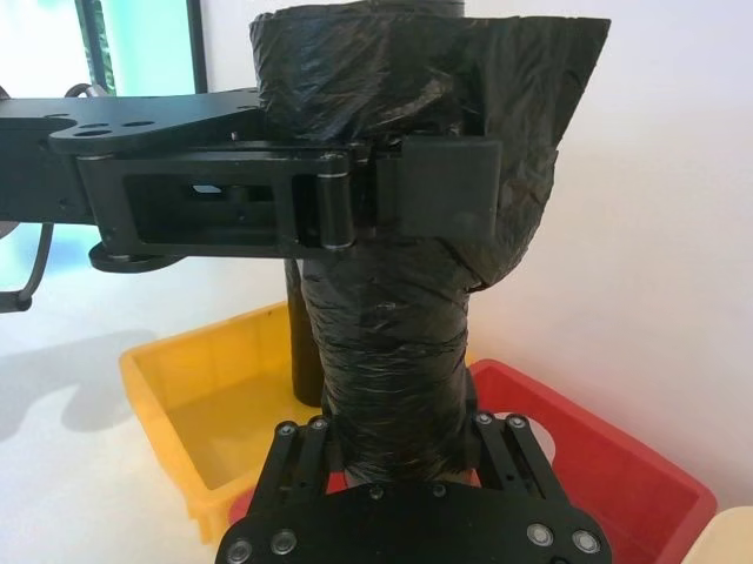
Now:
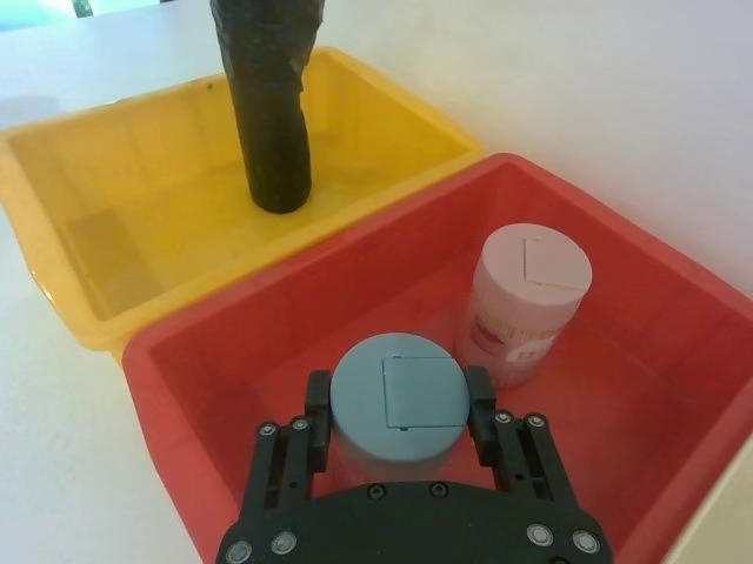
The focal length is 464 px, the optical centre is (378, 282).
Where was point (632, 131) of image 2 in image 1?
[574, 343]
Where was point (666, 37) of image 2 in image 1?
[582, 286]
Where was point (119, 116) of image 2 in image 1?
[206, 336]
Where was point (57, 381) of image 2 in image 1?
[142, 550]
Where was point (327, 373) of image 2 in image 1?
hidden
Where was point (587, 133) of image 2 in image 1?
[545, 344]
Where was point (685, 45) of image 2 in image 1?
[594, 292]
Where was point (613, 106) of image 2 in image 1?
[558, 326]
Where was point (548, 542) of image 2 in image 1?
on the gripper
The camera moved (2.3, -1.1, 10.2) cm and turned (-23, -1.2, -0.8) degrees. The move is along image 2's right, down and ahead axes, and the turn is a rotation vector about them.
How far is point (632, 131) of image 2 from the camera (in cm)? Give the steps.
Match in image 1: (574, 343)
Lens distortion: small
With the camera's turn undone = (574, 343) rotated by (23, 1.2, 0.8) degrees = (592, 156)
Shift in x = 592 - 632 = -40 px
Pixels from centre = 592 - 378 = 214 px
Depth = (focal length · move right - pixels from centre · move ahead) / shift = (464 · 2.3 - 214 · 10.2) / (-40) = (1067.2 - 2182.8) / (-40) = -1115.6 / (-40) = 27.9 cm
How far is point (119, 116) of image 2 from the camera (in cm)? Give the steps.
Match in image 1: (206, 336)
Lens distortion: small
With the camera's turn undone = (206, 336) rotated by (23, 1.2, 0.8) degrees = (212, 144)
Shift in x = 212 - 119 = 93 px
Pixels from centre = 212 - 378 = -166 px
Depth = (focal length · move right - pixels from centre · move ahead) / shift = (464 · 2.3 - (-166) · 10.2) / 93 = (1067.2 - (-1693.2)) / 93 = 2760.4 / 93 = 29.7 cm
